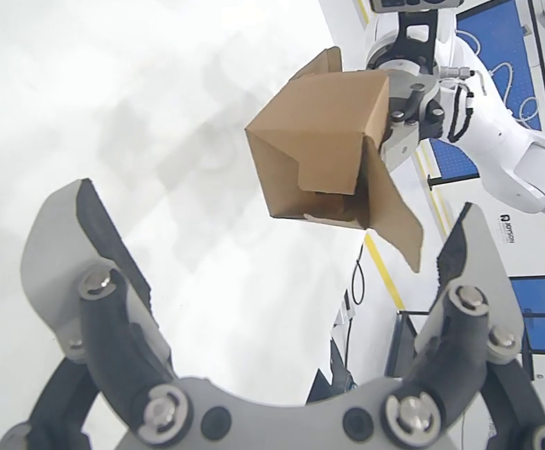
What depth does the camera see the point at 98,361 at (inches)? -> 2.8
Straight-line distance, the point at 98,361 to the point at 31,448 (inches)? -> 0.9
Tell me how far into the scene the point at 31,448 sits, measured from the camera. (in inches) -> 2.7
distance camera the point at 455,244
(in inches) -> 4.1
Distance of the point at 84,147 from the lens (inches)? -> 10.0
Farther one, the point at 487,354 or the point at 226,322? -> point at 226,322
